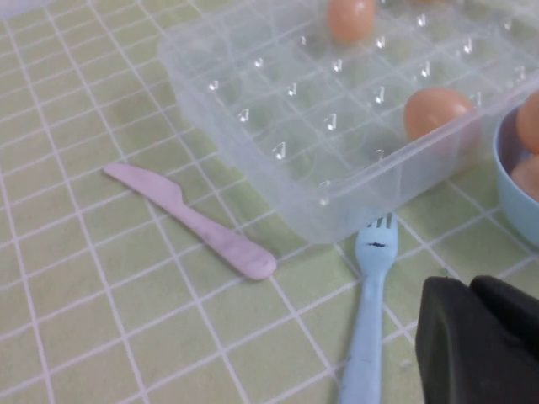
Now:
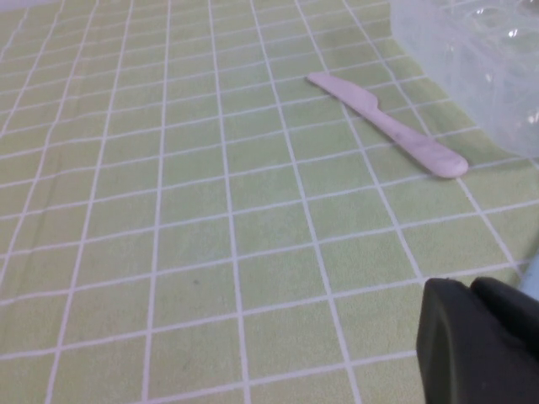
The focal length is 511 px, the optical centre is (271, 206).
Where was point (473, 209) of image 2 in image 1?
[288, 312]
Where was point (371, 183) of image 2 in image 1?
[190, 298]
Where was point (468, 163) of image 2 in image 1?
[276, 258]
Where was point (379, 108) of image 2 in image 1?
[184, 200]
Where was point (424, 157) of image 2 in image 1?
[234, 259]
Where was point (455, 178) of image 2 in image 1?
[267, 278]
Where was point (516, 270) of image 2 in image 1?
[333, 377]
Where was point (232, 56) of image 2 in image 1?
[15, 151]
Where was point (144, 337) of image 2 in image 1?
out of view
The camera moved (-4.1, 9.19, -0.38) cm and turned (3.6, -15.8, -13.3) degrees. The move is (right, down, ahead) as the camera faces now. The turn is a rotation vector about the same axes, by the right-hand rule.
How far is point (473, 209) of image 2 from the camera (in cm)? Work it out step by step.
Match in image 1: (288, 312)
Lens distortion: small
Without the rotation = (288, 312) rotated by (-3.6, 15.8, 13.3) degrees = (403, 369)
Disparity in y = 369 - 209 = 160 px
Pixels from centre = 369 - 206 = 163 px
Depth = (focal length * move down - pixels from centre * move ahead) / disparity = (511 * 9.19 - 163 * (-0.38)) / 160 = (4696.09 - (-61.94)) / 160 = 4758.03 / 160 = 29.7 cm
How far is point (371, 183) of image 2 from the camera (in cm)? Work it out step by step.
Match in image 1: (190, 298)
Lens distortion: small
Without the rotation = (190, 298) rotated by (-3.6, 15.8, 13.3) degrees = (308, 325)
Disparity in y = 325 - 183 = 142 px
Pixels from centre = 325 - 206 = 119 px
Depth = (focal length * move down - pixels from centre * move ahead) / disparity = (511 * 9.19 - 119 * (-0.38)) / 142 = (4696.09 - (-45.22)) / 142 = 4741.31 / 142 = 33.4 cm
